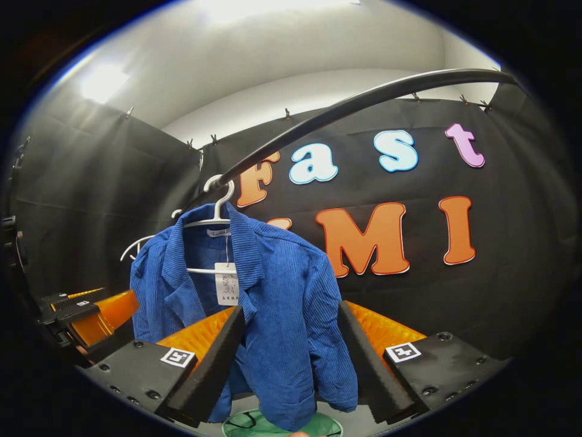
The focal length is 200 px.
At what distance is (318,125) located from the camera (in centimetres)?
17.9

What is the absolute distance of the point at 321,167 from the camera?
35.22 inches

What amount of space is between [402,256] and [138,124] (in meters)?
1.607

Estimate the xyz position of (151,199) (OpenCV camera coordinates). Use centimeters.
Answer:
(-77.7, -12.3, 88.1)

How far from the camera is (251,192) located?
1.035 metres

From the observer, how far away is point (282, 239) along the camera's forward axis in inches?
12.96

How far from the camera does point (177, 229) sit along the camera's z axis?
308mm

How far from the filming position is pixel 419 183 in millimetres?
675

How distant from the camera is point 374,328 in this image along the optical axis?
9.6 centimetres

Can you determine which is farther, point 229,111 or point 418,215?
point 229,111

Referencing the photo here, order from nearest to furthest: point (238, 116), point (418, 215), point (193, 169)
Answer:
1. point (418, 215)
2. point (193, 169)
3. point (238, 116)

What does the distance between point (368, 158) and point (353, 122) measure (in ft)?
0.915

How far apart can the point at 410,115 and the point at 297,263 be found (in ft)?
3.398

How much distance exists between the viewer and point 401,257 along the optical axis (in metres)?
0.648

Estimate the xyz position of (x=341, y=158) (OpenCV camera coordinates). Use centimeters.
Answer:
(24.1, -32.6, 86.2)

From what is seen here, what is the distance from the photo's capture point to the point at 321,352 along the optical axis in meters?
0.266

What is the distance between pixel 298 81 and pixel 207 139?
3.875ft

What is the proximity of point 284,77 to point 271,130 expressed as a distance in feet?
4.098

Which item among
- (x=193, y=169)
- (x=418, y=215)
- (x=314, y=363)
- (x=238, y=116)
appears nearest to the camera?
(x=314, y=363)

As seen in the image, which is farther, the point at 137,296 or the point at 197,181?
the point at 197,181

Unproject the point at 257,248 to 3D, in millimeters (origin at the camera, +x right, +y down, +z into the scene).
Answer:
(-53, 54, 302)

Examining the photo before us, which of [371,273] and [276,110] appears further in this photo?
[276,110]

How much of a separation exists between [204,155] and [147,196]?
61.0cm
